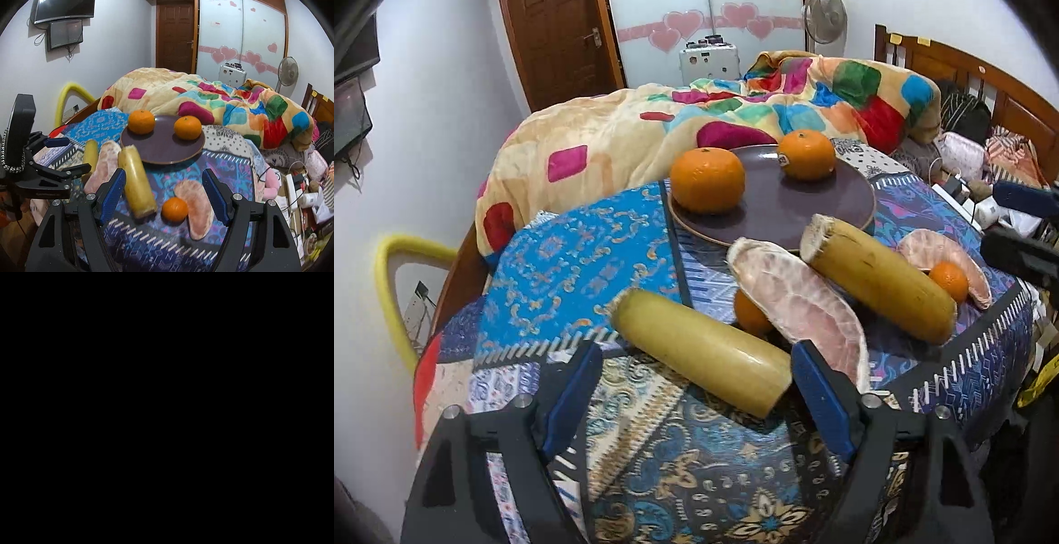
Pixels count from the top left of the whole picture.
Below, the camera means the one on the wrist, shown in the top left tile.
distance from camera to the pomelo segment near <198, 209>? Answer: ~15.9 cm
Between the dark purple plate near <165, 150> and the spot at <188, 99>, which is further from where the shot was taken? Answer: the spot at <188, 99>
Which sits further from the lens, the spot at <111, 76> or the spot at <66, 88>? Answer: the spot at <111, 76>
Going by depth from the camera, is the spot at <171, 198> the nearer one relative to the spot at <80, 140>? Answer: yes
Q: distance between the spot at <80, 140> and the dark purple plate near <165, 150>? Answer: ~23.6 cm
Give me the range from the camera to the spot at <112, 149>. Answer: ~21.7 cm
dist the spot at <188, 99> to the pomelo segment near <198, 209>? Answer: ~45.2 cm
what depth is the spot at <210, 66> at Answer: ~171.0 cm
